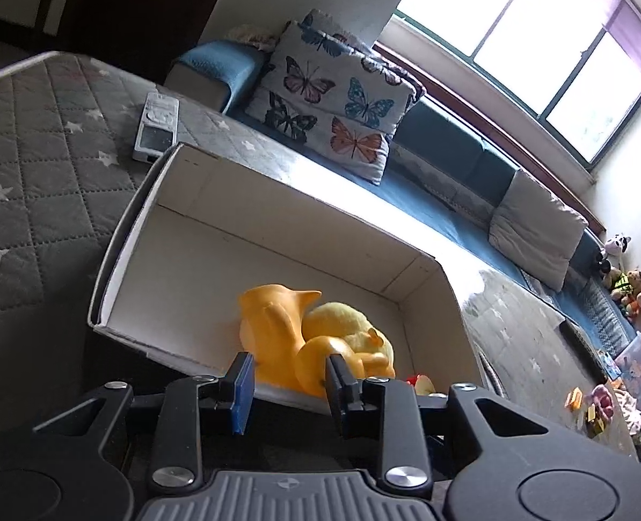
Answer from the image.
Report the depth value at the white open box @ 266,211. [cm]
33.4 cm, roughly.
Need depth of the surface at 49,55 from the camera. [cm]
I'd say 43.0 cm.
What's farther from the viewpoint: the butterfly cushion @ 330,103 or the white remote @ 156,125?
It's the butterfly cushion.
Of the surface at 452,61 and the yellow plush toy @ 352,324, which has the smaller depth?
That would be the yellow plush toy @ 352,324.
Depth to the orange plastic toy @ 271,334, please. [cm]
It's 23.9 cm away.
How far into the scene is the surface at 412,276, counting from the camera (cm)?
The depth is 39.8 cm.
